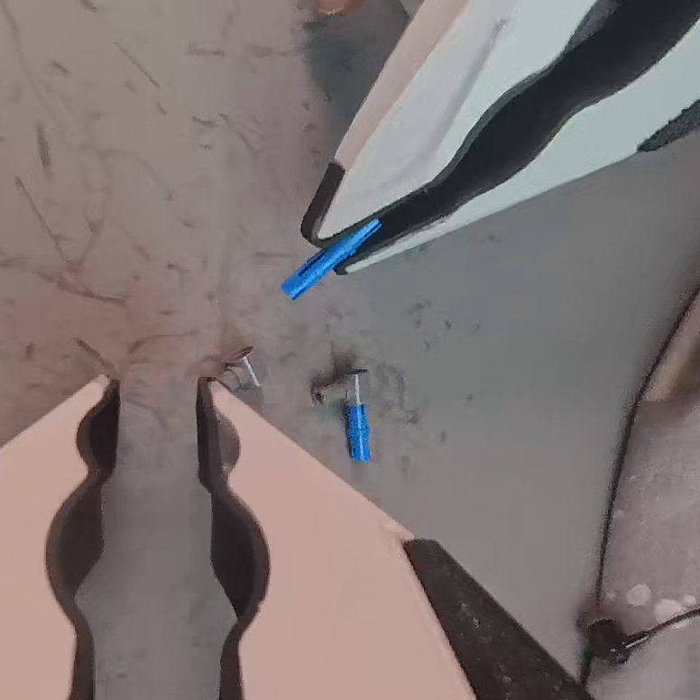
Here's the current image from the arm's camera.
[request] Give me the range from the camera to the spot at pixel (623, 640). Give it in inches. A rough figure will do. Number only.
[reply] 10
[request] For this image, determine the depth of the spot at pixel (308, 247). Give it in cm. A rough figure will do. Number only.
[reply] 19
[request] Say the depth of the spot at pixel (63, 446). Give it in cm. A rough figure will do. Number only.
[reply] 10
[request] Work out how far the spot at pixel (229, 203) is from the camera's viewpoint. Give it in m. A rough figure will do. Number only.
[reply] 0.17
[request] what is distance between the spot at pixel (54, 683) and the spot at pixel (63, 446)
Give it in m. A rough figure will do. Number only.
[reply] 0.05
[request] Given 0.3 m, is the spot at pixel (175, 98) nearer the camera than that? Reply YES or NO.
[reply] YES.
